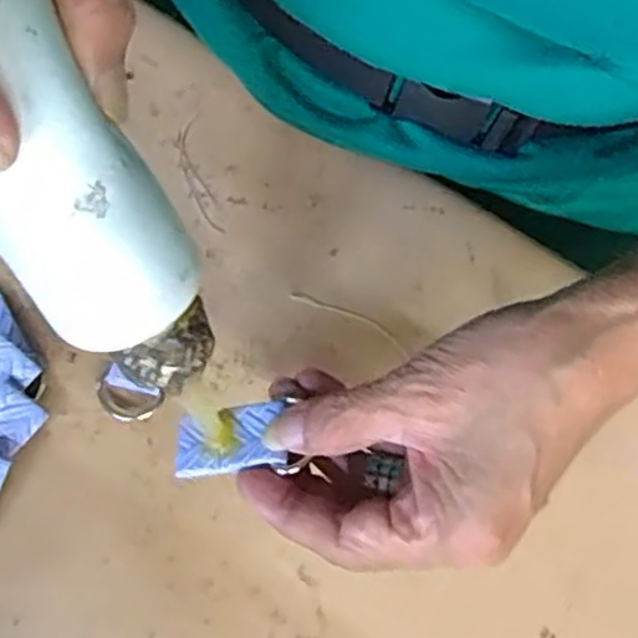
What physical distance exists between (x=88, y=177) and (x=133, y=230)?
17 mm

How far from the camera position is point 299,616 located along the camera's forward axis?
0.286 m

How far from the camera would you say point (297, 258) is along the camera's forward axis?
1.029 ft

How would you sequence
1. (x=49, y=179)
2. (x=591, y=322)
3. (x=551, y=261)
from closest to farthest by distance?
(x=49, y=179) → (x=591, y=322) → (x=551, y=261)

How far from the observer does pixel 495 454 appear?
21.1 cm

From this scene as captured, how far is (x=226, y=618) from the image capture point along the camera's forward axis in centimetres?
28.7

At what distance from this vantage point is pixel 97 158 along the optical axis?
18.8 cm

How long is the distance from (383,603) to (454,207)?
0.152 meters

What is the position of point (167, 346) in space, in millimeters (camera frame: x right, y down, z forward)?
(-42, 7, 220)

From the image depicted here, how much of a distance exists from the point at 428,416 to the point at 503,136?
123mm

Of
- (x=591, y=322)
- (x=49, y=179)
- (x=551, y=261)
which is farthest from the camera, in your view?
(x=551, y=261)

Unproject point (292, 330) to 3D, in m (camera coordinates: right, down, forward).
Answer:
(-0.010, 0.004, 0.308)

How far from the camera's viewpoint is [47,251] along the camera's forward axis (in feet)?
0.633

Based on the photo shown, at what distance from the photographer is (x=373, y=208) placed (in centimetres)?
31.7

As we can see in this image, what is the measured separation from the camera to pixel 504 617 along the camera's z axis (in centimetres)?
28.8

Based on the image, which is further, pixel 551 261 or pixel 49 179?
pixel 551 261

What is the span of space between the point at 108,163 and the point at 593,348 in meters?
0.133

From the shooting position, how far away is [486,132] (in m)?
0.284

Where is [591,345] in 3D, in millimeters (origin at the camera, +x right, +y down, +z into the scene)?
(72, 6, 212)

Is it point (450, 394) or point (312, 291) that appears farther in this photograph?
point (312, 291)

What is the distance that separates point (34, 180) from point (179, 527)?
0.512ft

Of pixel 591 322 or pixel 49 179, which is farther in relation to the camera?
pixel 591 322

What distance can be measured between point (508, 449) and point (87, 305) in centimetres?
11.5
